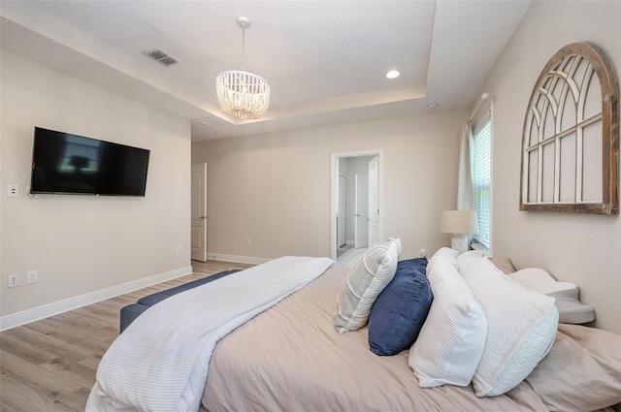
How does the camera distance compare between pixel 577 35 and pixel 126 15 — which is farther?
pixel 126 15

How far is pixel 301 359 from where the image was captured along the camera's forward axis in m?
1.10

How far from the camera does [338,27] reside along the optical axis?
2.29 meters

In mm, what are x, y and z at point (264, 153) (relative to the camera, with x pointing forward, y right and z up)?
(5035, -878, 998)

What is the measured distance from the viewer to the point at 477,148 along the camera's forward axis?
3.21 metres

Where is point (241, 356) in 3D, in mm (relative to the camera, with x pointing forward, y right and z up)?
(1145, -300, -651)

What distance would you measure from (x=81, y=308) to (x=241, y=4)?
345 cm

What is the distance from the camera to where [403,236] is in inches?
161

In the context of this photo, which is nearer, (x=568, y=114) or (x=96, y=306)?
(x=568, y=114)

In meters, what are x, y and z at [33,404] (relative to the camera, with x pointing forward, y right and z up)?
(1.54, -1.62, -1.16)

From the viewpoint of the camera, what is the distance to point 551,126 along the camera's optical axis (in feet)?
4.56

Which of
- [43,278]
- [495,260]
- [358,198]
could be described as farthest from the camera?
[358,198]

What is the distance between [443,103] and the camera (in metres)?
3.53

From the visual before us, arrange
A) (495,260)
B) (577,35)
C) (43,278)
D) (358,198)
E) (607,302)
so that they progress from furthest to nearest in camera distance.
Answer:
1. (358,198)
2. (43,278)
3. (495,260)
4. (577,35)
5. (607,302)

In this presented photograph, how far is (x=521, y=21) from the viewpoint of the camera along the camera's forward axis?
6.16 feet

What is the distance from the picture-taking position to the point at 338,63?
2.88m

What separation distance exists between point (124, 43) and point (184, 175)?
6.59 ft

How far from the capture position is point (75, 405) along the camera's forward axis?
5.06 feet

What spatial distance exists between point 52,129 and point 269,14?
2510 mm

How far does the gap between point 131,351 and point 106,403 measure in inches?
12.5

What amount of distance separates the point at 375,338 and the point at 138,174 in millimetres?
3569

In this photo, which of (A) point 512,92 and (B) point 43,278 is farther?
(B) point 43,278

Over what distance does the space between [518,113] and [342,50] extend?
1.66 metres
